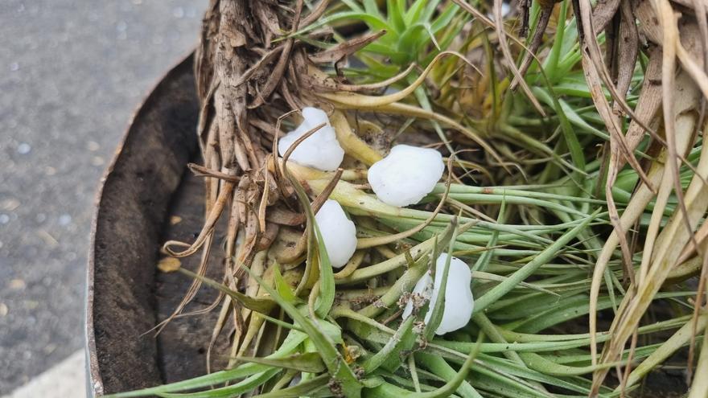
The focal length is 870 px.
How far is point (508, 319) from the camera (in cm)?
34.5
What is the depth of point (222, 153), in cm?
37.1
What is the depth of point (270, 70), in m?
0.369
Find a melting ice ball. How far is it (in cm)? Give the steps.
Position in the image: (452, 294)
Opposite edges: (445, 333), (446, 253)
Span in pixels = √((446 - 445)² + (333 - 253)²) = 80 px
Real span ≈ 2.9 cm
Depth = focal length · real span / span in pixels = 870 · 2.9 / 80 = 31.5 cm
